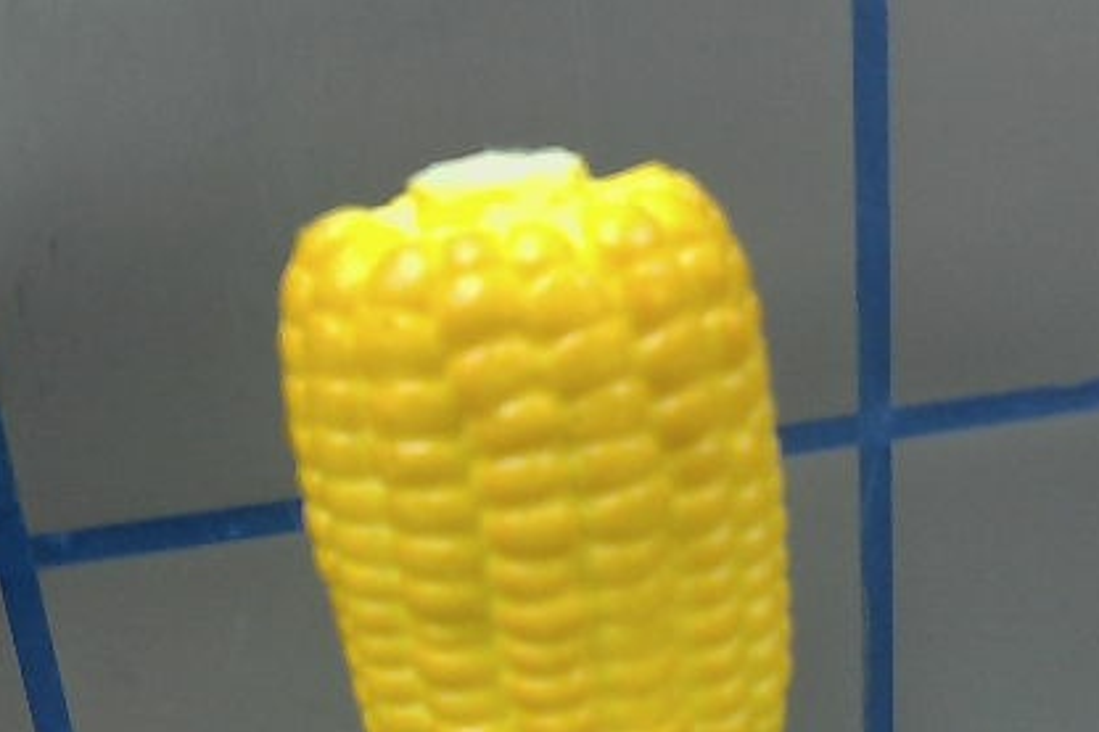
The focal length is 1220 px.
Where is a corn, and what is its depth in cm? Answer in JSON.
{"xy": [527, 376], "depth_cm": 10.4}
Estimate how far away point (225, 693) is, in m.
0.336
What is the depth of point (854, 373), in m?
0.335
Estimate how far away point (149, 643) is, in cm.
33.0
